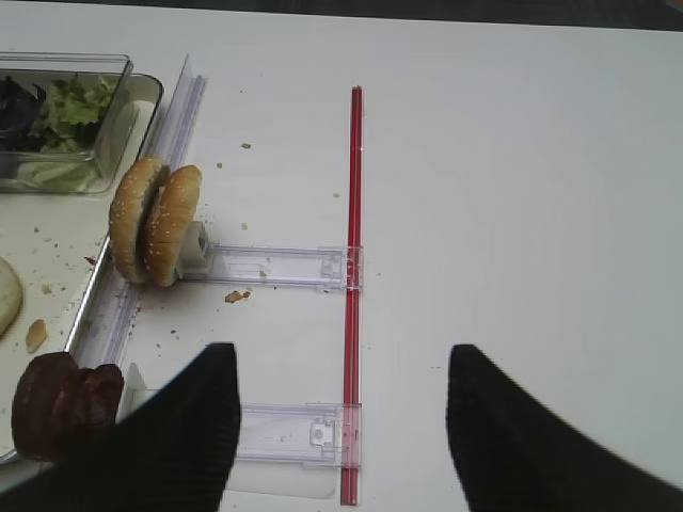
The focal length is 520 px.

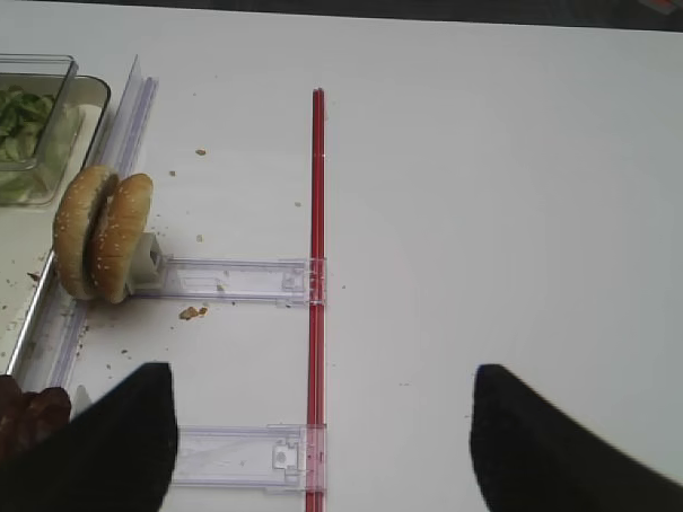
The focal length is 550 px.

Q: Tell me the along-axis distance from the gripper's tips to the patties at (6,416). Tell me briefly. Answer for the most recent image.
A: I'd say 128 millimeters.
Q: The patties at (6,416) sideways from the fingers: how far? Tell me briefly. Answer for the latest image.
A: That's 157 millimeters left.
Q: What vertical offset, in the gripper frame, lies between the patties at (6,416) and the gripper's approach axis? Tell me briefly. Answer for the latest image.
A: Around 102 millimeters down, I think.
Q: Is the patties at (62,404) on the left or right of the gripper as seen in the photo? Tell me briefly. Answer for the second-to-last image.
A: The patties at (62,404)? left.
